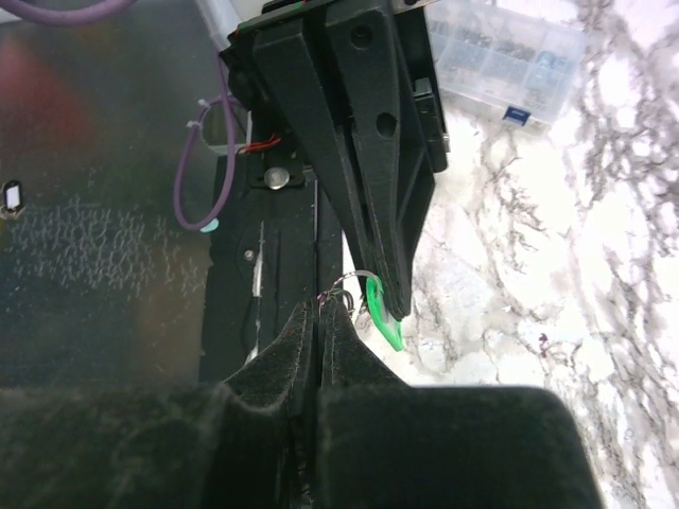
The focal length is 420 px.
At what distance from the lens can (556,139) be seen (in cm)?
50.3

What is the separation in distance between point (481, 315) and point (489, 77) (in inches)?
11.39

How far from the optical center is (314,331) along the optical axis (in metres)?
0.112

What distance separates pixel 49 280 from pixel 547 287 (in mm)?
573

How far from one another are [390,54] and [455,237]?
0.349 metres

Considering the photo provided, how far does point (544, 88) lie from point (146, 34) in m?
0.553

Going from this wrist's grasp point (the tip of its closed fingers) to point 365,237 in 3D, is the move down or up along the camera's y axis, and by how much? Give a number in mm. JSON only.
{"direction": "up", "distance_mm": 28}

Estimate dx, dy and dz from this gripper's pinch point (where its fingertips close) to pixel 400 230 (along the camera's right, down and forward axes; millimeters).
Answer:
(32, -32, 39)

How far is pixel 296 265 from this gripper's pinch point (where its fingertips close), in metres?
0.330

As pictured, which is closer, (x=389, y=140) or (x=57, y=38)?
(x=389, y=140)

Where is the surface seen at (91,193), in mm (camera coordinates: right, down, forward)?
(-319, -81, 524)

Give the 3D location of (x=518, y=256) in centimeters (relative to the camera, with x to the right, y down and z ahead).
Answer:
(19.5, -0.2, 46.1)

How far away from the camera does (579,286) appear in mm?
445

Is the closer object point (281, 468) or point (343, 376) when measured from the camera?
point (281, 468)

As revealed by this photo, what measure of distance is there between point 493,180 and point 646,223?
6.83 inches

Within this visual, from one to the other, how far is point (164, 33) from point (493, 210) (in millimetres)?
527

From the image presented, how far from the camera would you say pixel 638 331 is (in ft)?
1.398

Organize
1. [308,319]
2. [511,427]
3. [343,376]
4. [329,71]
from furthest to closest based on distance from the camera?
[329,71] → [308,319] → [343,376] → [511,427]

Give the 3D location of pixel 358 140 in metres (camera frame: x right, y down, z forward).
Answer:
(0.006, -0.046, 0.163)

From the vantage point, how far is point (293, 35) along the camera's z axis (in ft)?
0.474

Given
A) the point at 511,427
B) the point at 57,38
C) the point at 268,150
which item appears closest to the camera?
the point at 511,427

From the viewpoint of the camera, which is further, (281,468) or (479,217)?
(479,217)

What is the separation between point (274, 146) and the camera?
51.7 cm

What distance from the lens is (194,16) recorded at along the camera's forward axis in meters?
0.608

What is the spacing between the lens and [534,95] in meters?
0.477

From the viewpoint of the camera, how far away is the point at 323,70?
0.156 metres

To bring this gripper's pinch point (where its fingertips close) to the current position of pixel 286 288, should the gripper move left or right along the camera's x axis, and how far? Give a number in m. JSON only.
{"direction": "left", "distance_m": 0.057}
